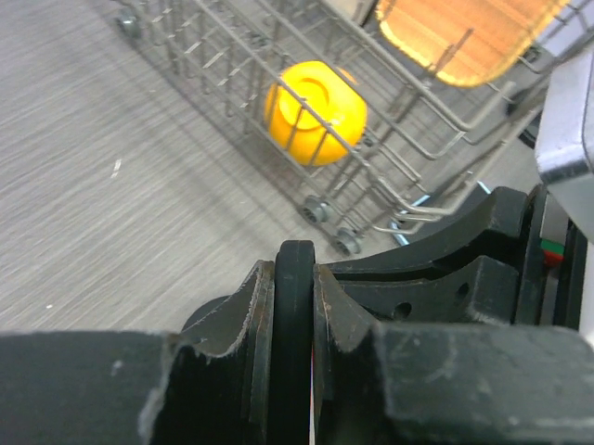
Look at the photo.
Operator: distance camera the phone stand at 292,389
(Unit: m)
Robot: 0.104m.
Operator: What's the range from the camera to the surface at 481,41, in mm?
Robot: 444mm.
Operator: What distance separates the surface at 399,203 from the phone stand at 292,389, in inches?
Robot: 8.0in.
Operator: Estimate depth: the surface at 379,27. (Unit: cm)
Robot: 49.4cm.
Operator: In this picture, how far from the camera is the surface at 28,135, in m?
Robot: 0.402m.
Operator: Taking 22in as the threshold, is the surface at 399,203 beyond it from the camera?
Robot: No.
